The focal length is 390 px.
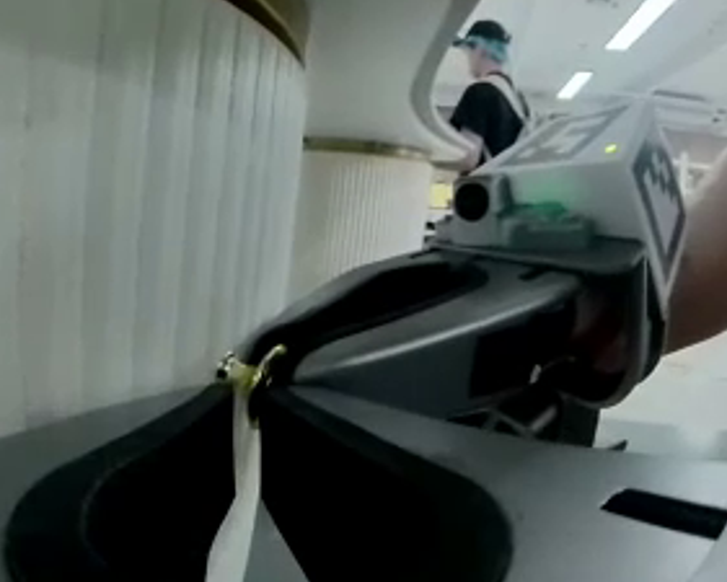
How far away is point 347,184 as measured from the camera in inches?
27.86

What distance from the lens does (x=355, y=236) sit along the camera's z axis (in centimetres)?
73.2

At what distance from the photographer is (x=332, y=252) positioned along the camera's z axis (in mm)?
732

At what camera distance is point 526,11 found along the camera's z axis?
343.4cm

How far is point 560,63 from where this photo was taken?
4746mm

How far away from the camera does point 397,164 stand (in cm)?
73.1

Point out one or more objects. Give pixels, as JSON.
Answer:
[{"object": "small knob", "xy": [249, 373]}]
